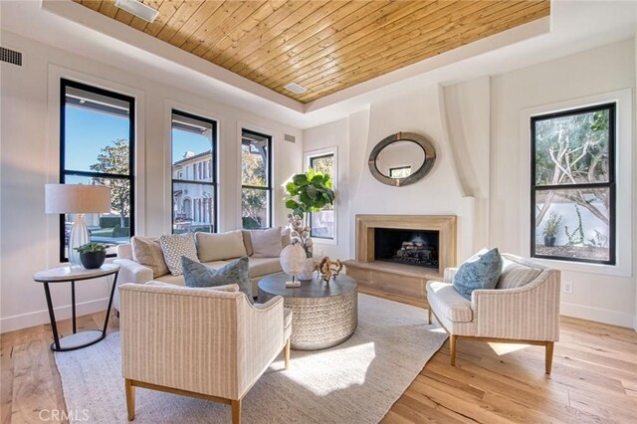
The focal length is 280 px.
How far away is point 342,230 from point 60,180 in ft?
13.6

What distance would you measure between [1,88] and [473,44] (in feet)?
16.4

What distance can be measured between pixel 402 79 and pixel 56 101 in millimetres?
4149

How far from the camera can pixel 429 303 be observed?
2.76m

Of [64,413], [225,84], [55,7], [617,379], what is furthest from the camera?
[225,84]

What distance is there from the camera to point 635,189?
110 inches

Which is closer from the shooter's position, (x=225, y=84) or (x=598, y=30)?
(x=598, y=30)

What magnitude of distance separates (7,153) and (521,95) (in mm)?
5714

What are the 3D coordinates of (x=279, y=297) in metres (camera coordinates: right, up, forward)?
(-0.26, -0.57, 1.86)

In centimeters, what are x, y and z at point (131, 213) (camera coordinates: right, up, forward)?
(-247, -2, 365)

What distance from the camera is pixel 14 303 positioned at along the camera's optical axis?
9.14 ft

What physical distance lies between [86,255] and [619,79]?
5.59 meters

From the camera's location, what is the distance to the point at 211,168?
4562 mm

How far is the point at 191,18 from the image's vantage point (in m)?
2.78

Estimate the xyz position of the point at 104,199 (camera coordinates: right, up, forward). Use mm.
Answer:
(-2027, 118, 2607)

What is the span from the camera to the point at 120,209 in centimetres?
358

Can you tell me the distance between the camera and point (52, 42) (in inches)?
115

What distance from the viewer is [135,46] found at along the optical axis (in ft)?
9.70

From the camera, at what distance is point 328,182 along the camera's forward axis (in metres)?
5.29

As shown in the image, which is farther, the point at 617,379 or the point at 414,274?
the point at 414,274

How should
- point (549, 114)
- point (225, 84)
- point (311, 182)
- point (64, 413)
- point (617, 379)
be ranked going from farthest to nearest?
point (311, 182) → point (225, 84) → point (549, 114) → point (617, 379) → point (64, 413)

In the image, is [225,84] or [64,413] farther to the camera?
[225,84]

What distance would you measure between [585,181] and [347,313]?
308cm
